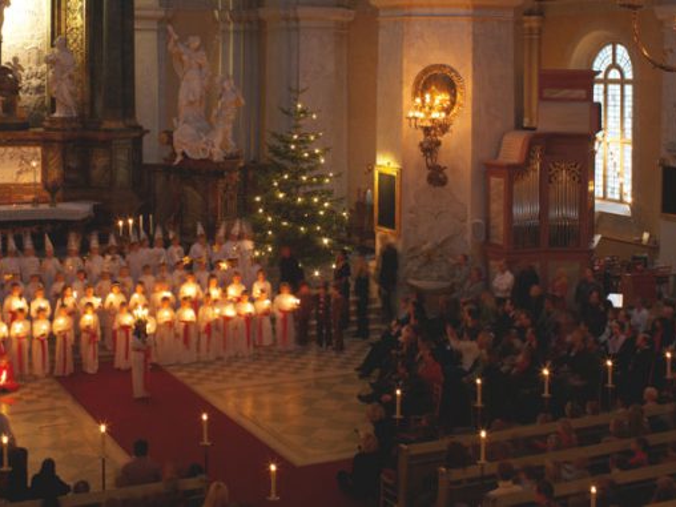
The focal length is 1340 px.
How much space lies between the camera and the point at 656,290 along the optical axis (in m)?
24.1

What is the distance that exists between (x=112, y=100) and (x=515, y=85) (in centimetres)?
819

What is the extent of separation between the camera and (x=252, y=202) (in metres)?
29.4

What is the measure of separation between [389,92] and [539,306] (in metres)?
5.37

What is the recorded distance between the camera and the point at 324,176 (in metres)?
26.3

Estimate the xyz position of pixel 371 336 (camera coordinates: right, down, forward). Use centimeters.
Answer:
(58, 140, 2289)

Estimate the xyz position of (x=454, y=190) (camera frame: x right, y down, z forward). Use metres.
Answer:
(2.08, -1.12, 24.07)

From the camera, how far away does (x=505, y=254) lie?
2345 centimetres

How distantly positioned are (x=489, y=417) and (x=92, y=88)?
1384cm

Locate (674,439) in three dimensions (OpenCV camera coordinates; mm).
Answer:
(3234, 1794, 13042)

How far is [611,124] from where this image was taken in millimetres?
30956

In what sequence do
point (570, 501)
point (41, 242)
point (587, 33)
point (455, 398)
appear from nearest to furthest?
point (570, 501)
point (455, 398)
point (41, 242)
point (587, 33)

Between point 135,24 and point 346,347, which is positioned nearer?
point 346,347

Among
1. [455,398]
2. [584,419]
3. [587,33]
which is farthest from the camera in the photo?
[587,33]

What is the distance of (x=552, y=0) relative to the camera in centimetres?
3174

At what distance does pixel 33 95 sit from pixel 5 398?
35.4ft

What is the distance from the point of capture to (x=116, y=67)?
27.2 meters

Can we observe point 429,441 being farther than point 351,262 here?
No

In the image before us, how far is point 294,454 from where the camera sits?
1587 cm

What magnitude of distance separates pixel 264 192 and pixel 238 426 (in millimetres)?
11281

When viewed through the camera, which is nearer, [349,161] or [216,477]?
[216,477]

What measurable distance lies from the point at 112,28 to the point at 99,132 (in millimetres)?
2126

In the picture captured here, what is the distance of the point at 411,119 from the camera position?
23743 mm
